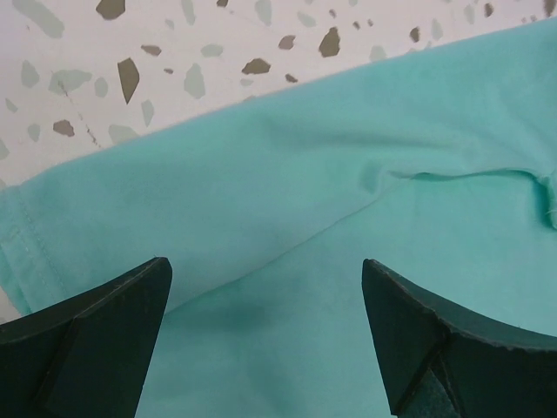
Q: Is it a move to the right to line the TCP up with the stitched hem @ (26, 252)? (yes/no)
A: no
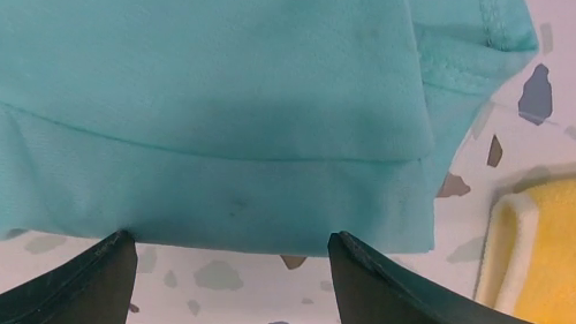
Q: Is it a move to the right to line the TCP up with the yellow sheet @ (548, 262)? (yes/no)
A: yes
